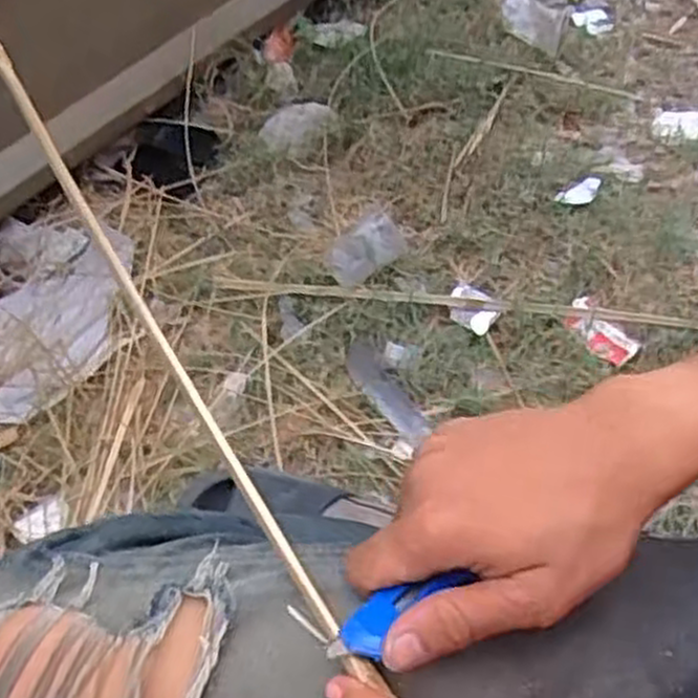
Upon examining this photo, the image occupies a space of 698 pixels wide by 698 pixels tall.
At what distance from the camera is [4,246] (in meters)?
1.049

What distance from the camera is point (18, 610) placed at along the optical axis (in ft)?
1.108

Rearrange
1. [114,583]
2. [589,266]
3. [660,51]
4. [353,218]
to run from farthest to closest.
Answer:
1. [660,51]
2. [353,218]
3. [589,266]
4. [114,583]

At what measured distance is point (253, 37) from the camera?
3.859 feet

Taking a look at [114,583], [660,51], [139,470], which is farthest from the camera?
[660,51]

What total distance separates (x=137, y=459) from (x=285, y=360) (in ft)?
0.625

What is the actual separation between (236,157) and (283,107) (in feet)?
0.370

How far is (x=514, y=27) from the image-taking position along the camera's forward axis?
118.2 centimetres

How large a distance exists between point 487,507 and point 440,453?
0.033m

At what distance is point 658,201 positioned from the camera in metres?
1.005

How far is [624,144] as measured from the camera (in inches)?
42.08

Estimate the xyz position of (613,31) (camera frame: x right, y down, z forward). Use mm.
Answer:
(385, -460, 1185)

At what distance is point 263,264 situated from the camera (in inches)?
39.64

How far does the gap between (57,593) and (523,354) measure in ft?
2.102

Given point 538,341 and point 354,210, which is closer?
point 538,341

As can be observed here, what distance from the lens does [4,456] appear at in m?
0.894

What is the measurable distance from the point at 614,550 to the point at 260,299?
0.702 metres

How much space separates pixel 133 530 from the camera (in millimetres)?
386

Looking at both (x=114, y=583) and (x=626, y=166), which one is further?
(x=626, y=166)

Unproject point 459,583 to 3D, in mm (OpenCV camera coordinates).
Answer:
(45, 94, 329)

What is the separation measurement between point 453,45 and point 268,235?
41.5cm

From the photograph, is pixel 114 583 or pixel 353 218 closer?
pixel 114 583

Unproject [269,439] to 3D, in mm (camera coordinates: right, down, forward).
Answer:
(-84, 97, 883)
